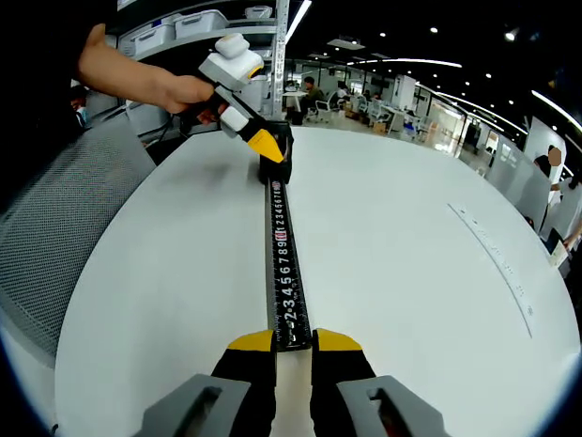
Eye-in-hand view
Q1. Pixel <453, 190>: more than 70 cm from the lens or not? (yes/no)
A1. no

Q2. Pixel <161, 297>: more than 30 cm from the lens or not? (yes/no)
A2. no

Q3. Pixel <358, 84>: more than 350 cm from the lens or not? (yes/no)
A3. yes

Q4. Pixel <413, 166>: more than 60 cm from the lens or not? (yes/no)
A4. no

